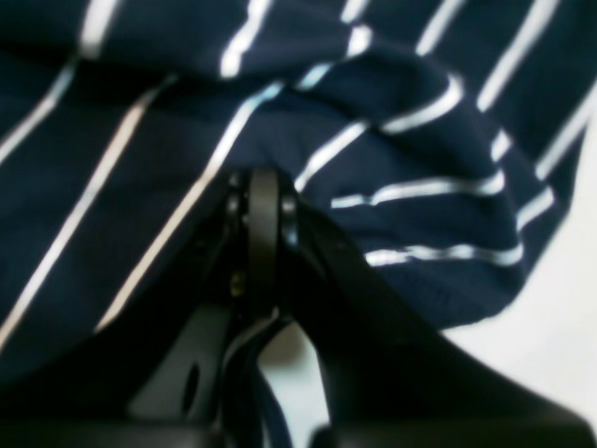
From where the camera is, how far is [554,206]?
13.6 cm

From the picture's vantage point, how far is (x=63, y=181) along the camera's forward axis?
0.364 ft

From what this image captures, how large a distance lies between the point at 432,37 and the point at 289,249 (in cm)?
8.9

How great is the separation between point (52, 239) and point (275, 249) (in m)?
0.08

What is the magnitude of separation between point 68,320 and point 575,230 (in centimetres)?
19.4

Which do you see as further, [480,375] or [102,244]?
[102,244]

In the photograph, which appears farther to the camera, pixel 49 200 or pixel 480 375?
pixel 49 200

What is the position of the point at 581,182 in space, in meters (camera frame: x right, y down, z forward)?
(0.105, -0.016, 0.136)

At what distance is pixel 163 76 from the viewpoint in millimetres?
104

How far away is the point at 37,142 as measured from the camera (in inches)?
4.23

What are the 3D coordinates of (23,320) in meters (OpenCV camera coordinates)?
(-0.101, 0.035, 0.115)

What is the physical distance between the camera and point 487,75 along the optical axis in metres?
0.12

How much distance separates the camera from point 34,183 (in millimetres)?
110

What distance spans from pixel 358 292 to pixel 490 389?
0.03m

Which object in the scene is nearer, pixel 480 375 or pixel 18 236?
pixel 480 375

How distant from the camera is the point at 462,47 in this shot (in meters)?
0.12

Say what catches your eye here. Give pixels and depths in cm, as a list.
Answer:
- t-shirt [56,186]: 11.1 cm

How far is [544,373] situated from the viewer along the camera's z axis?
0.491 feet
